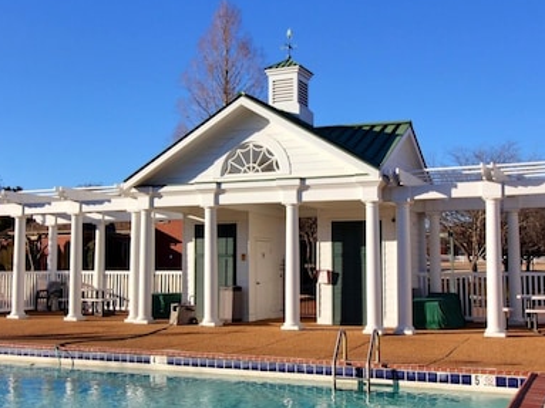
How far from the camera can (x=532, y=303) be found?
1695 cm

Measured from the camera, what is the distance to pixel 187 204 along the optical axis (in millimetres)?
17124

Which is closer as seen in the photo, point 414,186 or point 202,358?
point 202,358

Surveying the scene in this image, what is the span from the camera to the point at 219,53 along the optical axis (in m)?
29.9

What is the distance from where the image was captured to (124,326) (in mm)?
16825

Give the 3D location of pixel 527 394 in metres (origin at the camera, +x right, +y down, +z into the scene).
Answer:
(2.84, 2.13, 7.59)

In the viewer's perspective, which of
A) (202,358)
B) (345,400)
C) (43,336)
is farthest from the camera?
(43,336)

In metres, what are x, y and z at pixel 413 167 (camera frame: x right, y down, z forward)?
(4.07, -1.07, 19.80)

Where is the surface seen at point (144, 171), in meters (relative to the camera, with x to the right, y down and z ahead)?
(-3.24, -0.83, 17.39)

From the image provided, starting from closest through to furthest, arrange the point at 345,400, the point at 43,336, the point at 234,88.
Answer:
the point at 345,400, the point at 43,336, the point at 234,88

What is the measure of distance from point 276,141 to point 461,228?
21.1 m

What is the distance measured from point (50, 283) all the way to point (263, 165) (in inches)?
392

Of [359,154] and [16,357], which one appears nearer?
[16,357]

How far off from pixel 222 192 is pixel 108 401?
8.03m

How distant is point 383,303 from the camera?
55.6 feet

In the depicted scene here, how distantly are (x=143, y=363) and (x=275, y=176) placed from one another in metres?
6.31

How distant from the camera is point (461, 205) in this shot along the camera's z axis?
55.8 feet

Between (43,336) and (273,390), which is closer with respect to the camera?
(273,390)

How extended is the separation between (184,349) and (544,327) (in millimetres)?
8901

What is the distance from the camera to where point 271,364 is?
418 inches

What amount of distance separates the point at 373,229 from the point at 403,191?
1.24 meters

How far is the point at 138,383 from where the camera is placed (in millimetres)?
10617

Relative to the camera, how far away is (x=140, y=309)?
1766 cm
